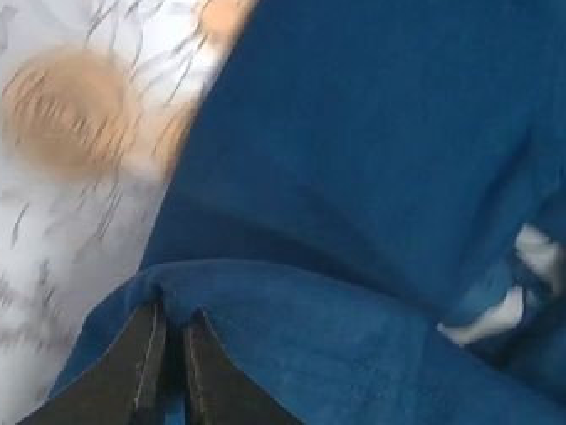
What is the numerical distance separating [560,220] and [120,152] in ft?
0.471

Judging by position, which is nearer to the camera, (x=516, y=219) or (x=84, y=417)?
(x=84, y=417)

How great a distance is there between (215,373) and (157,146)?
0.358 ft

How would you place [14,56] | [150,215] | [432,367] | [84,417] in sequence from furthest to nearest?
[432,367], [150,215], [14,56], [84,417]

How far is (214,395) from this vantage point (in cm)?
9.2

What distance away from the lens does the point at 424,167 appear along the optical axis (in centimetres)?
21.4

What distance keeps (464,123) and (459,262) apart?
4.5cm

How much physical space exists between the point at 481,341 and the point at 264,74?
0.120m

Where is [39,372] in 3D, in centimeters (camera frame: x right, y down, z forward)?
(-8.0, 5.3, 20.7)

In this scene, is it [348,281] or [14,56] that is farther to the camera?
[348,281]

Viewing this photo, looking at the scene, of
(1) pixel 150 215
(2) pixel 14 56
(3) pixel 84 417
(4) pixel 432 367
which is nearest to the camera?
(3) pixel 84 417

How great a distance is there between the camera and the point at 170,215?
0.201 m

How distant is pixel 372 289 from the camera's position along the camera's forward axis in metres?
0.221

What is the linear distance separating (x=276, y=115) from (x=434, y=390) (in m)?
0.105

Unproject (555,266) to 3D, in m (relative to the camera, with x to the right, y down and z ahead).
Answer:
(0.090, 0.018, 0.235)

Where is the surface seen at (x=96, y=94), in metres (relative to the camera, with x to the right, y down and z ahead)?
(-0.054, -0.034, 0.188)

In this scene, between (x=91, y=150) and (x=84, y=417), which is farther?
(x=91, y=150)

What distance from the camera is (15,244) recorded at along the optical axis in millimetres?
194

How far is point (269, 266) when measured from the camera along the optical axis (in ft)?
0.672

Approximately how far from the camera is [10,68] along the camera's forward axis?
0.588 feet

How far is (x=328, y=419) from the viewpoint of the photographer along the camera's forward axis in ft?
0.720

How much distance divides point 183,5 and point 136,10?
13 mm

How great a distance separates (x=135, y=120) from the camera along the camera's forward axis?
0.193 metres
